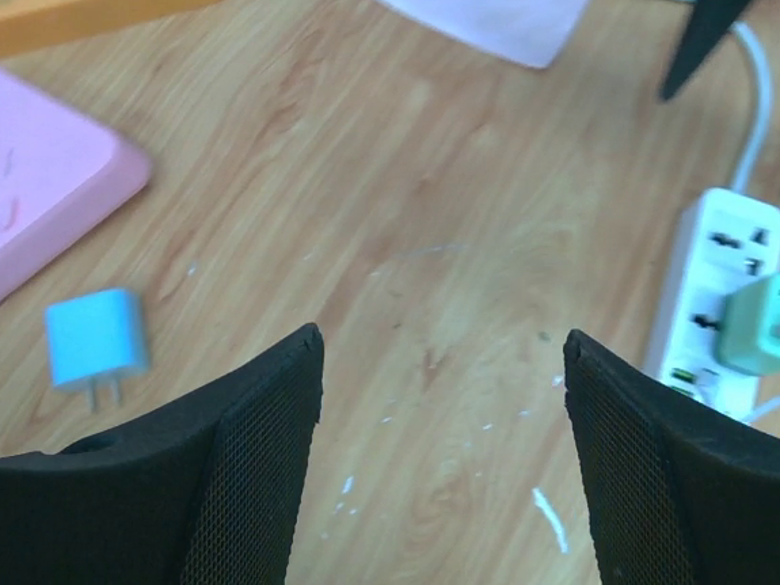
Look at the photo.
Because of the matte pink power strip seen at [35, 171], which side of the frame is the safe lane, left or right?
Right.
From the wrist camera's view, if the gripper slides right, is it moving away from or toward the matte pink power strip seen at [35, 171]?
Away from.
